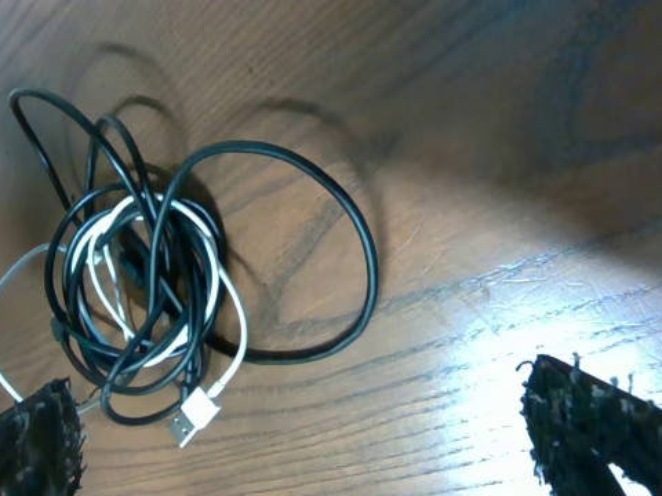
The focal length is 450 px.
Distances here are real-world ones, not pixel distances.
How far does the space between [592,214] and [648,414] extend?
9.7cm

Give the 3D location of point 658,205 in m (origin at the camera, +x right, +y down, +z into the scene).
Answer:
(0.097, -0.013, 0.142)

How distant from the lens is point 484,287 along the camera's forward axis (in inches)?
6.62

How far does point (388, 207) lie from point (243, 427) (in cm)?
14.3

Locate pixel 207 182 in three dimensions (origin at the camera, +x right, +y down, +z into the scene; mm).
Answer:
(-63, -33, 223)

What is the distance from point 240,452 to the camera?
0.783 ft

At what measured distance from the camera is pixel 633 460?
67 millimetres

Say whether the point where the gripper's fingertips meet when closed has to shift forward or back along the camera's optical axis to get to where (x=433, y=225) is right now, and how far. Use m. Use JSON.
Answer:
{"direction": "forward", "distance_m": 0.079}

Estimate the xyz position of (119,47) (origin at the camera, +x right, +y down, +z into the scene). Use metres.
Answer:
(-0.119, -0.113, 0.239)

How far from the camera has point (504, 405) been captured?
17.1 centimetres

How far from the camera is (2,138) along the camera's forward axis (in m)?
0.315

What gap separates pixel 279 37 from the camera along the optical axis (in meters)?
0.191

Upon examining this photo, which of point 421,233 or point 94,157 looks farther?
point 94,157

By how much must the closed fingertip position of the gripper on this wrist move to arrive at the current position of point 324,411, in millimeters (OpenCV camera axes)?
(6, 42, 115)

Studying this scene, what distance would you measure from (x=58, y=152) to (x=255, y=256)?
6.81 inches

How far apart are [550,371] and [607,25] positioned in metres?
0.112

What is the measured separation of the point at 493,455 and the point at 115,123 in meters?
0.244

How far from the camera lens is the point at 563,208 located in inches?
6.04

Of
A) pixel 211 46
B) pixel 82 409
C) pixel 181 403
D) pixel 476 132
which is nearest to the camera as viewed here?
pixel 476 132

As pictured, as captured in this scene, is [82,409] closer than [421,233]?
No

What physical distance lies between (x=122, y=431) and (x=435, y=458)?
0.703 feet

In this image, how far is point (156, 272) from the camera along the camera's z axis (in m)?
0.206

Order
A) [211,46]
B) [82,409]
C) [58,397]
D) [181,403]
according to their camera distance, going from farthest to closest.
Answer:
[82,409] > [181,403] > [211,46] > [58,397]

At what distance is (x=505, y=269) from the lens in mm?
164

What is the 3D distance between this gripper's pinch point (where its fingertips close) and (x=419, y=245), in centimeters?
9.9

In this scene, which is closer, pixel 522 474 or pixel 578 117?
pixel 578 117

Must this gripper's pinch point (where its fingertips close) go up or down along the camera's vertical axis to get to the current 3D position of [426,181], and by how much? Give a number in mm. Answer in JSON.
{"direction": "up", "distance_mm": 60}
